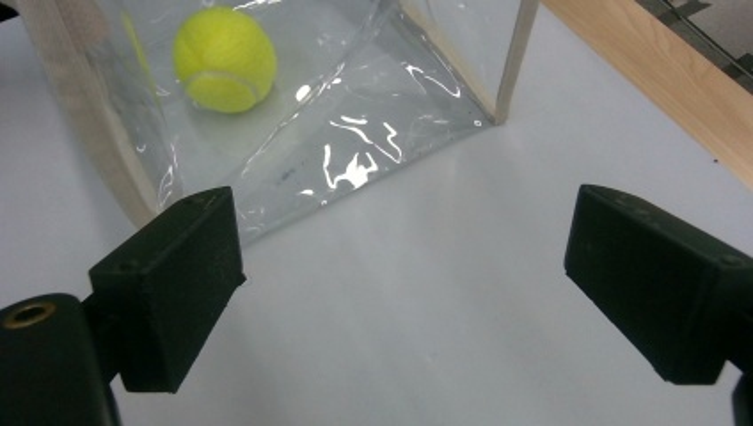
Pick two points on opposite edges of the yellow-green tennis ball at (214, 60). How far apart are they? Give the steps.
True span ≈ 6.3 cm
Edge pixels: (173, 60), (276, 60)
Apparent span = 276 − 173 = 103 px
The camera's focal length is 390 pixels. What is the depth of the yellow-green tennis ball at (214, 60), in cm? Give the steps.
Depth = focal length × true span / apparent span = 390 × 6.3 / 103 = 23.9 cm
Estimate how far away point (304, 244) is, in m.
0.248
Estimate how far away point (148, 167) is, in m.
0.264
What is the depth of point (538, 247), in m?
0.247
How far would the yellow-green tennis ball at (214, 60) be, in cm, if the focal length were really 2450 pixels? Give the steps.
Depth = focal length × true span / apparent span = 2450 × 6.3 / 103 = 149.9 cm
